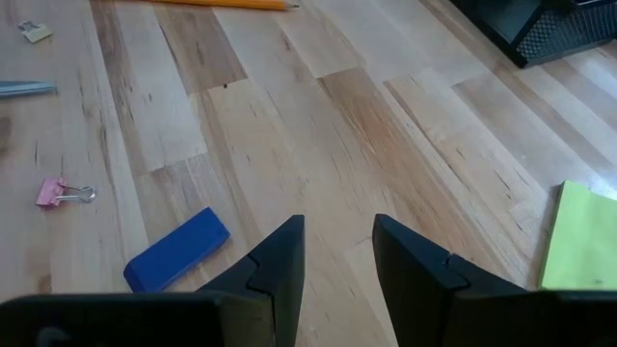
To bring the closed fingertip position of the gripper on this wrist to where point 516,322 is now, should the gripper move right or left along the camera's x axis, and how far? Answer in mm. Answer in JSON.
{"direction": "right", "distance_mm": 17}

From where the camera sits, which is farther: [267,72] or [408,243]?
[267,72]

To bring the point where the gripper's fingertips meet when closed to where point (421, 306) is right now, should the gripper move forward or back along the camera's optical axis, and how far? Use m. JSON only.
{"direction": "back", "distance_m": 0.038}

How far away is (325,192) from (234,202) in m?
0.051

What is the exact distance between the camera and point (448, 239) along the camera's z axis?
0.563 ft

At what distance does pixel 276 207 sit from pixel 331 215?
3.1cm

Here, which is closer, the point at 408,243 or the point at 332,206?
the point at 408,243

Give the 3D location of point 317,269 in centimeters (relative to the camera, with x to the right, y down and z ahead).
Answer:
(0.1, 4.8, 15.8)

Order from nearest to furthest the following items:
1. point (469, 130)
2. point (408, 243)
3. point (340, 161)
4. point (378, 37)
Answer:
point (408, 243) < point (340, 161) < point (469, 130) < point (378, 37)

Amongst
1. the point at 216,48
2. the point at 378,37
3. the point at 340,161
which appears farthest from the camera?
the point at 378,37

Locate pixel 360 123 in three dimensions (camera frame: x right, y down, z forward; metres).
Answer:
(0.030, -0.034, 0.208)

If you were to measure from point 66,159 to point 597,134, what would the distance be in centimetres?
34.6

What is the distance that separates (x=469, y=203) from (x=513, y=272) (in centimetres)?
4.2

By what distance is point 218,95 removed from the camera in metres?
0.211

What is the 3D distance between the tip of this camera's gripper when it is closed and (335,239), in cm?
6.0

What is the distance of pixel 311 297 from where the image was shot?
0.497 feet

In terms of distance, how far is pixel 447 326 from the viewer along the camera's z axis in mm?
60

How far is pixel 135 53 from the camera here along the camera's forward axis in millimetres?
225

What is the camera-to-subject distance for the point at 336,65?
9.27 inches

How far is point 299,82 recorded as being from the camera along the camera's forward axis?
0.223 meters

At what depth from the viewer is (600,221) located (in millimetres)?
181

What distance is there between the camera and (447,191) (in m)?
0.187

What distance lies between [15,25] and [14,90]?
0.072m

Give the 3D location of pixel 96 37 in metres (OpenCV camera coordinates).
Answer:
(-0.162, -0.102, 0.231)

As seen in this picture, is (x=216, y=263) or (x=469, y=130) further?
(x=469, y=130)

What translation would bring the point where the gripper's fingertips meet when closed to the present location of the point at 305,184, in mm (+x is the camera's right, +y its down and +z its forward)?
(-16, -13, 73)

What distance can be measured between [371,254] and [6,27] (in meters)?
0.302
